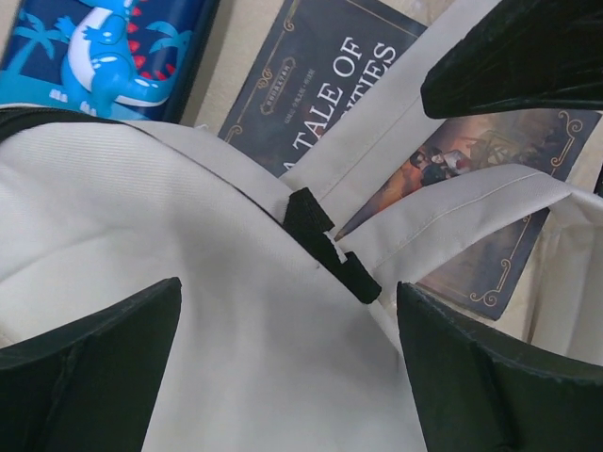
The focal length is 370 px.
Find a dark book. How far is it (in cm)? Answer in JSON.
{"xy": [327, 49], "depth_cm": 22.7}
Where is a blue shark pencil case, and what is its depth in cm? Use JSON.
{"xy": [105, 58], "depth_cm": 20.0}
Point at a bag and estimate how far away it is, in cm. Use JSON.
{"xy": [284, 363], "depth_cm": 16.9}
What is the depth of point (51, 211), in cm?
16.9
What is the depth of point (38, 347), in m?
0.078
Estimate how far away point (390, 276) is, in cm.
20.9
